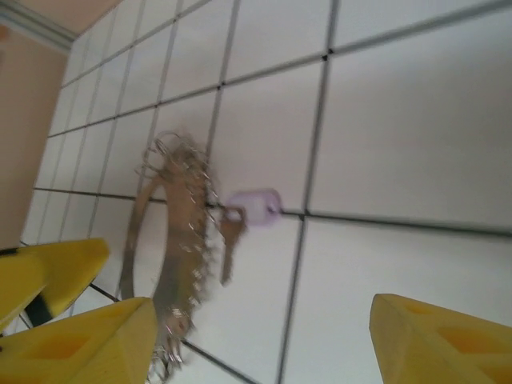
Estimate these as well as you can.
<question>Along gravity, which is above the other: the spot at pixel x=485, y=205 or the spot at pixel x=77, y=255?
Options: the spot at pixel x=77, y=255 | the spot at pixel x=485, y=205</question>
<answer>the spot at pixel x=77, y=255</answer>
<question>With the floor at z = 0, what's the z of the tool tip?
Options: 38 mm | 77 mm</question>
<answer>77 mm</answer>
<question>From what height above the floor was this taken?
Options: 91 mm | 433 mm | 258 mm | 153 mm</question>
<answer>153 mm</answer>
